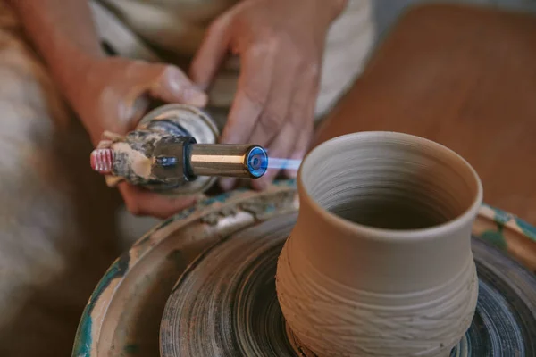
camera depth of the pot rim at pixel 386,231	38.0 cm
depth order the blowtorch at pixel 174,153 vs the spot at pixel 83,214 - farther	the spot at pixel 83,214
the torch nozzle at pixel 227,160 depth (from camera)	46.0 cm
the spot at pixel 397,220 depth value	46.7 cm
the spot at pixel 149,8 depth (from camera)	71.7 cm
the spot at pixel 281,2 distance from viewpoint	62.8 cm
